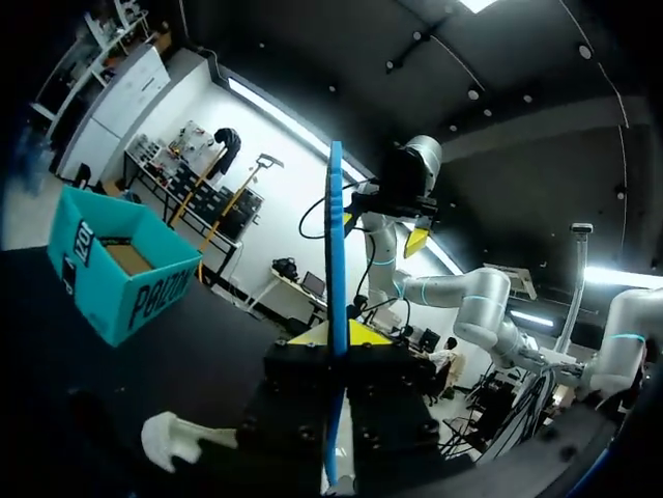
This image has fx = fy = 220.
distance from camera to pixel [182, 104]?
Approx. 245.3 centimetres.
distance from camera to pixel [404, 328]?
Approx. 259.3 centimetres.
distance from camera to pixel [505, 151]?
Approx. 203.9 centimetres.
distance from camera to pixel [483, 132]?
Approx. 179.3 centimetres.
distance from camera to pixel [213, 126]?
Approx. 273.6 centimetres.
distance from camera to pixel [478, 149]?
Approx. 204.3 centimetres.
